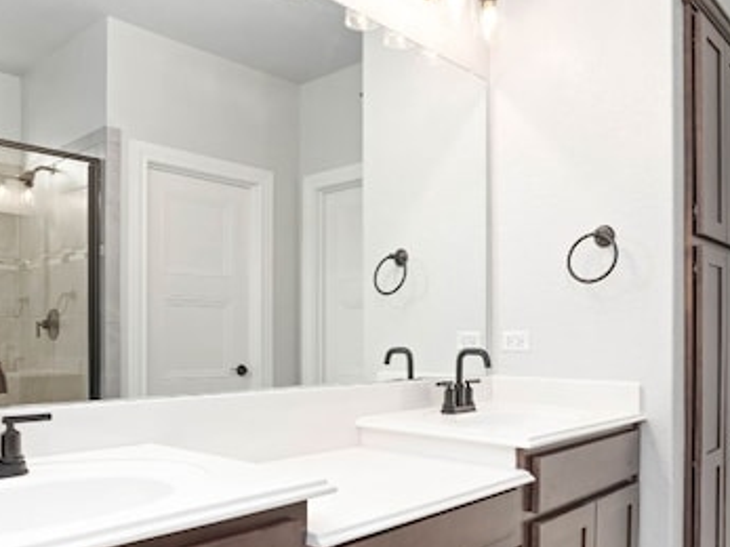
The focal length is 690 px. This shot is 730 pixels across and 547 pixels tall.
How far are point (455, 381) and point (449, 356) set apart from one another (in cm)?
16

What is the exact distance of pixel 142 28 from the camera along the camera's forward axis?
5.20ft

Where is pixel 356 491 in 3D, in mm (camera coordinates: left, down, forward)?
(16, 442, 1361)

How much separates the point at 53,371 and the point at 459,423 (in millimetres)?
1100

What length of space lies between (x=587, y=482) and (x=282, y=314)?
0.92m

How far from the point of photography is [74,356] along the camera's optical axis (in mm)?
1374

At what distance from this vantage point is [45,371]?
1.33 m

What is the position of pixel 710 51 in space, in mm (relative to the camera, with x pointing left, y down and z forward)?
(-1091, -693, 2216)

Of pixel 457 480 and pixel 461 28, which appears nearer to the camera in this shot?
pixel 457 480

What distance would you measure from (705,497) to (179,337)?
166cm

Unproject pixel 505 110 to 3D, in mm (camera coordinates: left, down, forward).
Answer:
(-489, -555, 2428)

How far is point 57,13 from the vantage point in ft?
4.75

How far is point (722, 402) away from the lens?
7.31 feet

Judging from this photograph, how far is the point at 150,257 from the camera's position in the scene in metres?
1.50

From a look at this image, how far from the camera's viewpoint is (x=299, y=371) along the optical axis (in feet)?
5.89

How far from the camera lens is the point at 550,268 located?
7.43ft

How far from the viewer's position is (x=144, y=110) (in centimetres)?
155

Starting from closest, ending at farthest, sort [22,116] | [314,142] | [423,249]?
[22,116] → [314,142] → [423,249]

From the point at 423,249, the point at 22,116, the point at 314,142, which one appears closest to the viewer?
the point at 22,116

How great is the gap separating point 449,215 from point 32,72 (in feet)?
4.36

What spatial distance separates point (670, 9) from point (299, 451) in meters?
1.66

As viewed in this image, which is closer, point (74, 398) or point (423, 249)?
point (74, 398)

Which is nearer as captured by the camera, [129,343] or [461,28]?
[129,343]
